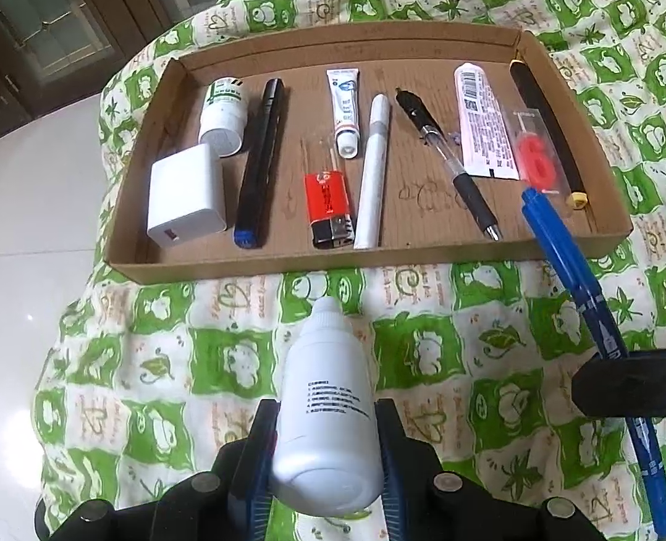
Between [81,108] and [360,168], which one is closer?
[360,168]

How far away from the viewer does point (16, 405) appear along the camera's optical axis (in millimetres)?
696

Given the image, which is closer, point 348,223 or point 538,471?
point 538,471

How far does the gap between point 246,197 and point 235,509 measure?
18.4 centimetres

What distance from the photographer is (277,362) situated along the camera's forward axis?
186mm

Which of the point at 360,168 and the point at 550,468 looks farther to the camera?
the point at 360,168

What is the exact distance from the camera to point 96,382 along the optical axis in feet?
0.591

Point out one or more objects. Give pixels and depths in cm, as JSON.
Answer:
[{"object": "white pen", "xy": [372, 173], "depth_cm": 22.0}, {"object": "white plastic bottle", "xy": [327, 401], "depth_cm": 9.5}, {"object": "small white bottle", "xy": [222, 114], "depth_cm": 23.2}, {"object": "black pen", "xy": [451, 161], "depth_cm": 21.8}, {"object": "white charger", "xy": [187, 194], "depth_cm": 20.9}, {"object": "black marker", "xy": [261, 160], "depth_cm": 23.4}]

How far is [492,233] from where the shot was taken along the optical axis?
0.662 feet

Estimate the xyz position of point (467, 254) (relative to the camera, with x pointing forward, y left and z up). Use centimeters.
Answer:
(18.6, -6.9, 0.9)

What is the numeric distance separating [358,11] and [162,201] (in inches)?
10.03

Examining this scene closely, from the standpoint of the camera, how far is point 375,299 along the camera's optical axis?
0.200 meters

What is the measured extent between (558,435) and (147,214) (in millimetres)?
271

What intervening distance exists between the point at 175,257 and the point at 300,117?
0.132 m

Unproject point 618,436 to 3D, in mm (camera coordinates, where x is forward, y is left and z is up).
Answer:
(146, -154, -82)

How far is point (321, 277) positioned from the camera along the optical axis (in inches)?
8.05

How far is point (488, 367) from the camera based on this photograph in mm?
176

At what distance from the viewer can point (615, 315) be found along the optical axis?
0.580 feet
